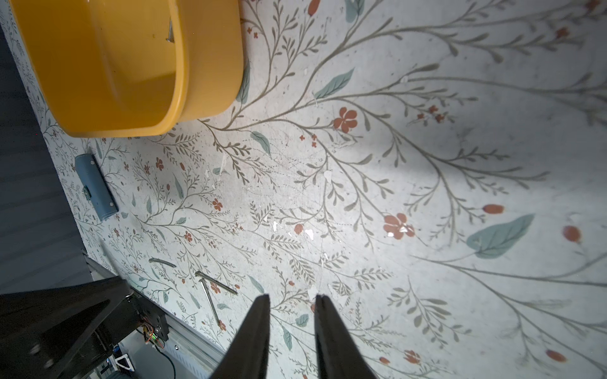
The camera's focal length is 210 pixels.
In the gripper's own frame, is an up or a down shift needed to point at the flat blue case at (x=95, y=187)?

You'd move down.

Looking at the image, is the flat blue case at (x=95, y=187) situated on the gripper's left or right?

From what I can see, left.

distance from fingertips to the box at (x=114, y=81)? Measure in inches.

Around 12.8 in, I'd say.

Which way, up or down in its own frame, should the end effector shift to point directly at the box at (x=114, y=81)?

Shift up.

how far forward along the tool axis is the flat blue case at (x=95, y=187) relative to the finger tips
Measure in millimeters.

About 261 mm.

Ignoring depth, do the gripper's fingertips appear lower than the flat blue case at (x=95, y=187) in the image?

Yes.

